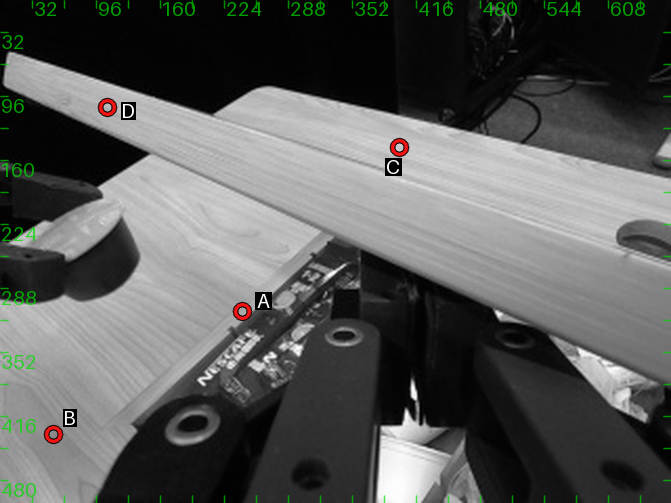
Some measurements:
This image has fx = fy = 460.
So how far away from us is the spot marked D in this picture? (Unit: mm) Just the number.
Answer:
159
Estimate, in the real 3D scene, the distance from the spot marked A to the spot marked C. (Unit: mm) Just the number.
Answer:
294
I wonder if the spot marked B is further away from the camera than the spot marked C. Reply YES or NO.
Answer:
NO
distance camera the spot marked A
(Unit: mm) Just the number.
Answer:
272
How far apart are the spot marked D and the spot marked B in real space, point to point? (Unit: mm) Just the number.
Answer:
274
